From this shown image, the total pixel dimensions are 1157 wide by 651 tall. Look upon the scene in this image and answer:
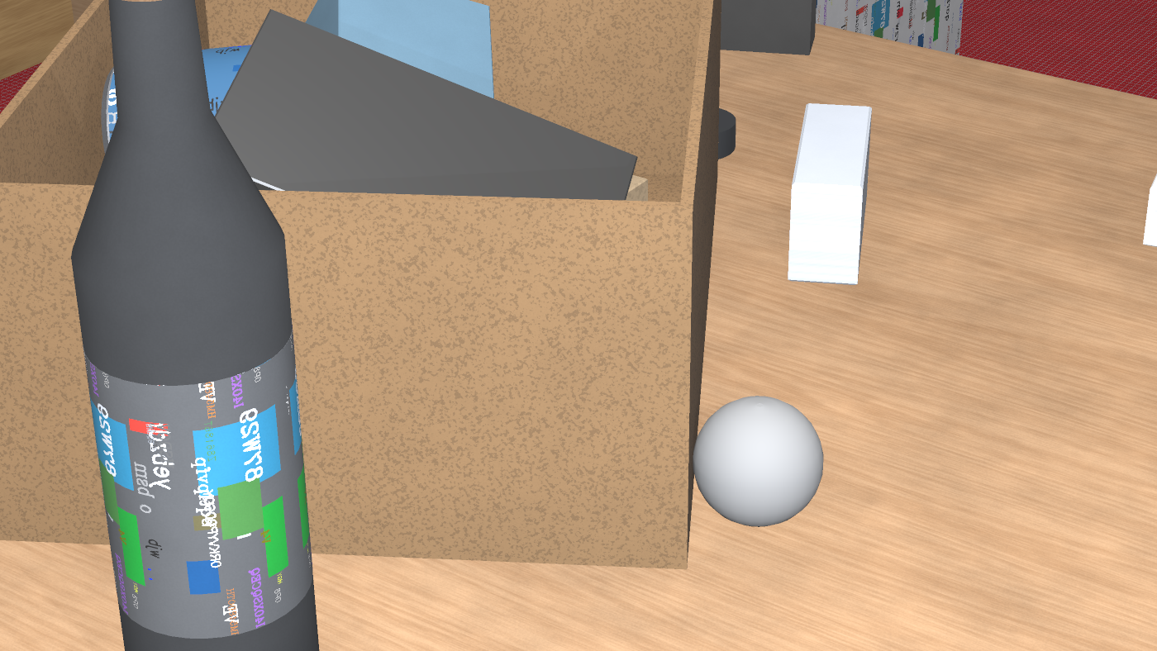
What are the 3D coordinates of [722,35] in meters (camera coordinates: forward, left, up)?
(1.445, -0.096, 0.194)

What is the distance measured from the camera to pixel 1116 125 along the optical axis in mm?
1332

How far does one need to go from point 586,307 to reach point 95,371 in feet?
0.651

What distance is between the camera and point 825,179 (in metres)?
1.130

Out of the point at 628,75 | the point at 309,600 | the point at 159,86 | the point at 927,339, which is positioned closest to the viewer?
the point at 159,86

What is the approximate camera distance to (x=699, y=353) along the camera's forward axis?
100.8cm

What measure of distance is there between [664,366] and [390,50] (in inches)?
12.23

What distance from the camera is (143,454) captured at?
0.780m

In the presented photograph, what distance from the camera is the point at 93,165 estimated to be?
1.046 metres

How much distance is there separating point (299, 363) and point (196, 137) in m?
0.166

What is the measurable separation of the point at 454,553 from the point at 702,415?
16.3 centimetres

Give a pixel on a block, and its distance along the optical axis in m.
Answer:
(830, 194), 1.126 m

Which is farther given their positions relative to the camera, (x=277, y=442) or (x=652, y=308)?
(x=652, y=308)

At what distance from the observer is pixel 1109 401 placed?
1042 millimetres

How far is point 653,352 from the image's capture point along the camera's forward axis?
873mm

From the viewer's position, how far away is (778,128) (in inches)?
52.51

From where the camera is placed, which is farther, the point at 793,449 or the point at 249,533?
the point at 793,449

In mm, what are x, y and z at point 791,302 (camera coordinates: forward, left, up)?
(1133, -111, 12)
